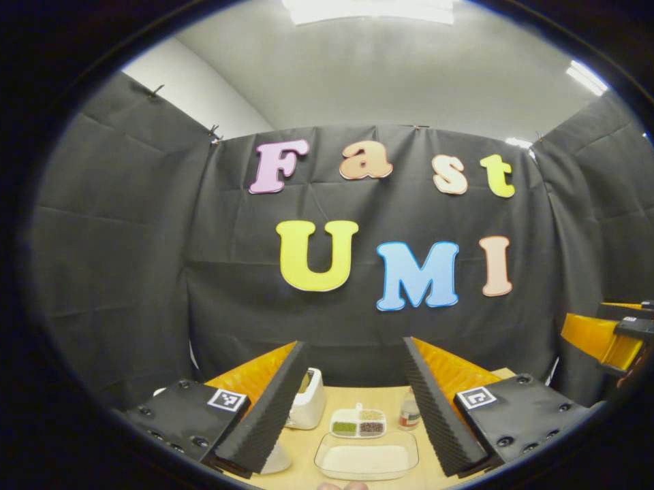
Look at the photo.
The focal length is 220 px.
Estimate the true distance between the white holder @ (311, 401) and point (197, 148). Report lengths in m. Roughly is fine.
1.49
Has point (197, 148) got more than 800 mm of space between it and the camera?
yep
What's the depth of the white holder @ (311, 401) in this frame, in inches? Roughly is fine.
19
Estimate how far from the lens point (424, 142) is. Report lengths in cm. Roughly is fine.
94
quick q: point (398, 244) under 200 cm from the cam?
yep
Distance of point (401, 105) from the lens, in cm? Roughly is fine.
191
